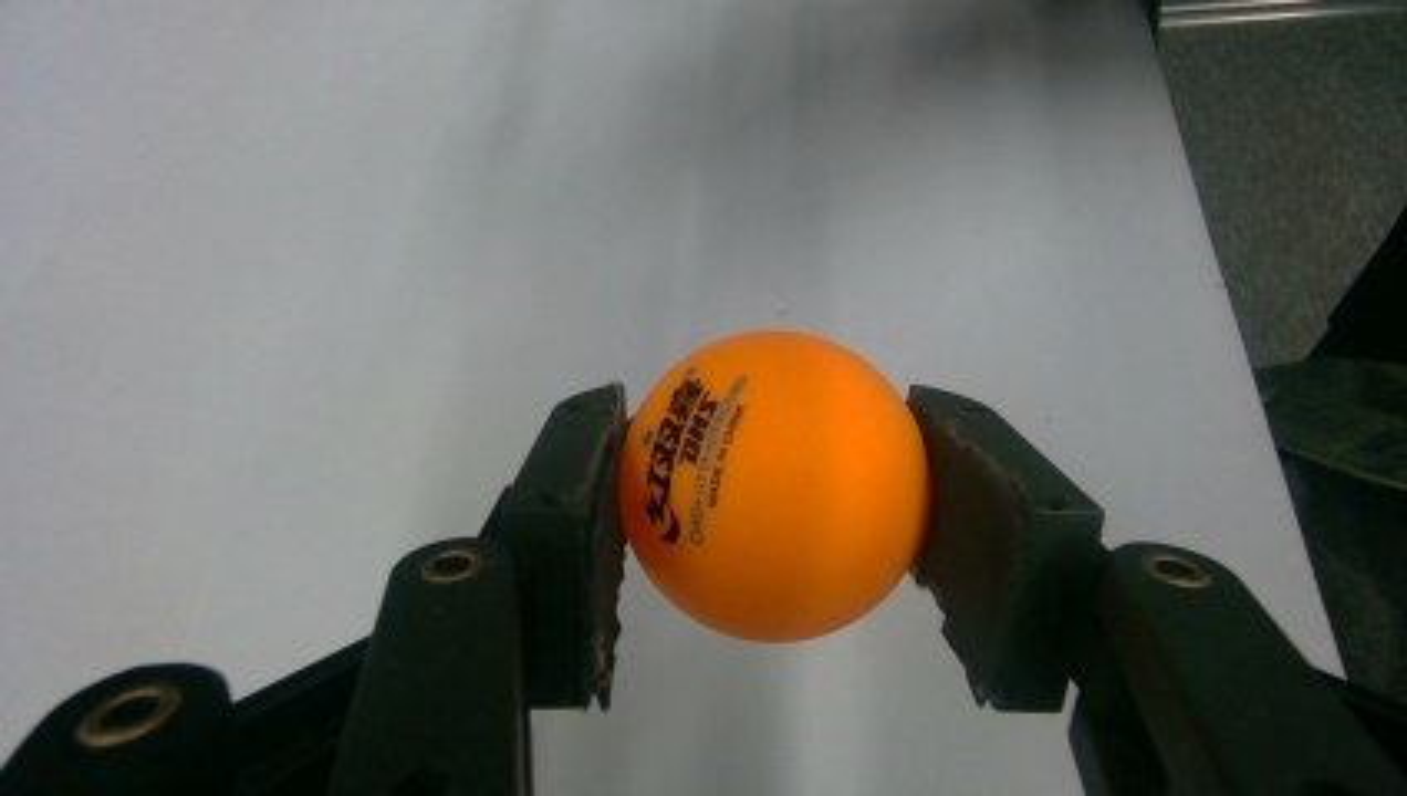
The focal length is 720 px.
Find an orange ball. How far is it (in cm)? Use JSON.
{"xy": [774, 462], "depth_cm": 7.0}
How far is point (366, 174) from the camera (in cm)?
26.6
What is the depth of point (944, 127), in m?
0.24
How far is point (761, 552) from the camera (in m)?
0.07
